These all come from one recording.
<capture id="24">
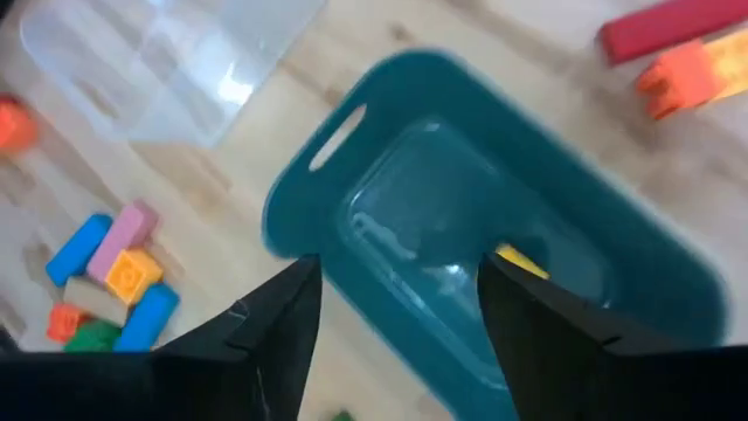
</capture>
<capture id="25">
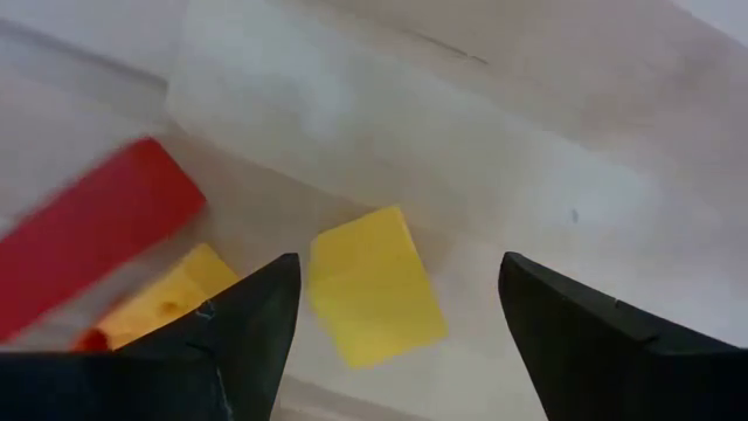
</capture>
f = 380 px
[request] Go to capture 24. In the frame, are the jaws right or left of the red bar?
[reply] Left
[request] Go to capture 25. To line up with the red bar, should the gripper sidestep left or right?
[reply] Left
